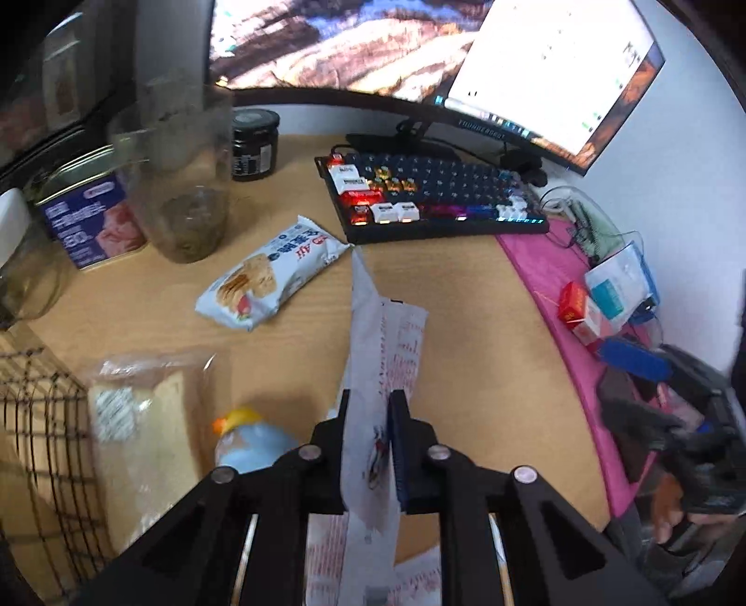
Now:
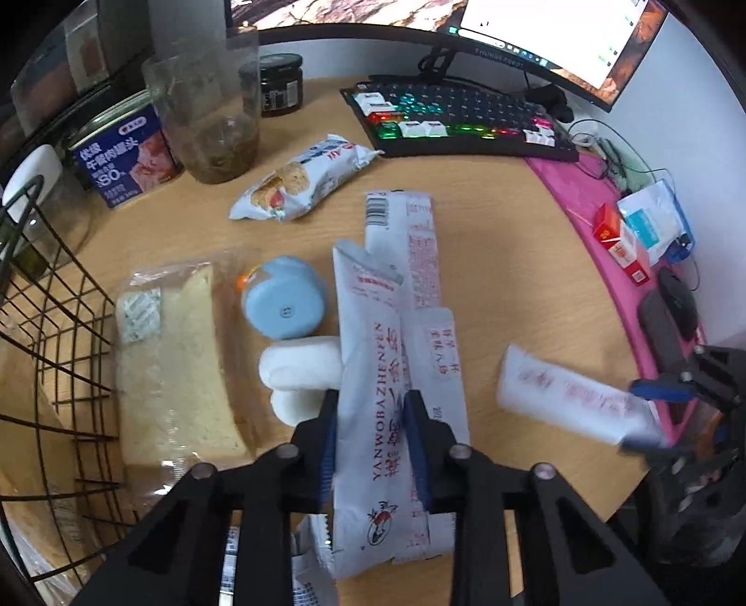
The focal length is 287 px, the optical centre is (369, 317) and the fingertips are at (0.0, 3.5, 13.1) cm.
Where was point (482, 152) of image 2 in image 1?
[454, 233]
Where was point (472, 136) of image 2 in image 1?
[445, 218]
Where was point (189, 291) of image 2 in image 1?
[160, 397]
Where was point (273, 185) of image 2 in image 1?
[241, 287]
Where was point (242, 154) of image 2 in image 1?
[210, 238]
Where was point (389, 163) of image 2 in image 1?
[359, 252]
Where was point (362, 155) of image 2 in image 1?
[332, 250]
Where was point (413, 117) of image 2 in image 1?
[387, 197]
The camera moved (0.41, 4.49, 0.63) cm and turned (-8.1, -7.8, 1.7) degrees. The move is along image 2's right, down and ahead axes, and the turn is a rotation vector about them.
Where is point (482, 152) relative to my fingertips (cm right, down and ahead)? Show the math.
Same point in image 1: (454, 233)
Lens distortion: too large to triangulate
Depth: about 24.9 cm
Right of the camera: about 12.0 cm
Down from the camera: about -17.4 cm
Offset = (right, down, depth) - fingertips = (12.0, -17.4, 24.9) - (0.0, 3.5, 13.1) = (12.0, -20.9, 11.8) cm
Between the fingers? no
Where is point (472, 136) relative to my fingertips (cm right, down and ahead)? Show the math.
Same point in image 1: (445, 218)
Lens distortion: too large to triangulate
Depth: about 23.5 cm
Right of the camera: about 10.5 cm
Down from the camera: about -18.3 cm
Offset = (right, down, depth) - fingertips = (10.5, -18.3, 23.5) - (0.0, 3.5, 13.1) = (10.5, -21.8, 10.4) cm
Between the fingers? no
